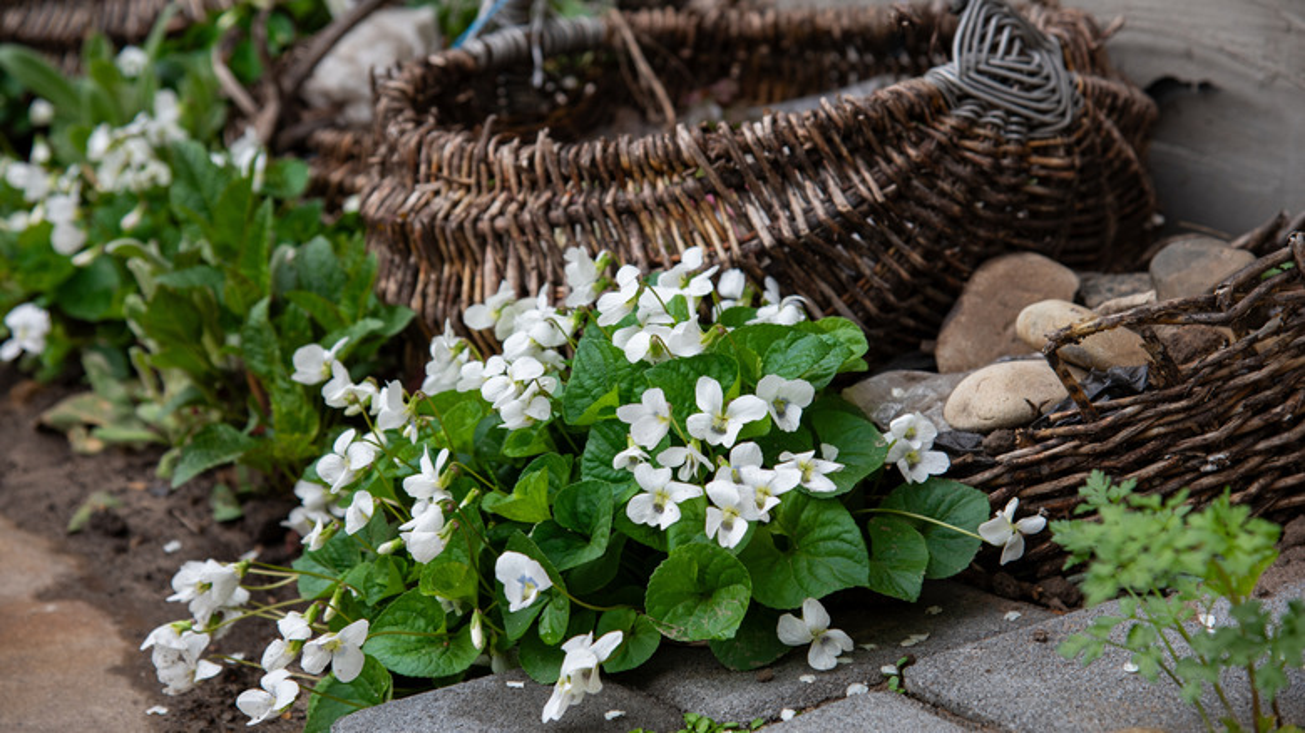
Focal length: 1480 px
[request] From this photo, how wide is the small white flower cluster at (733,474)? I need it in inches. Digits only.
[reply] 3.0
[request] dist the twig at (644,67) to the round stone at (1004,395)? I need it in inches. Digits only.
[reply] 16.0
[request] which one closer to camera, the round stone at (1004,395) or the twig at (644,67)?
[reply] round stone
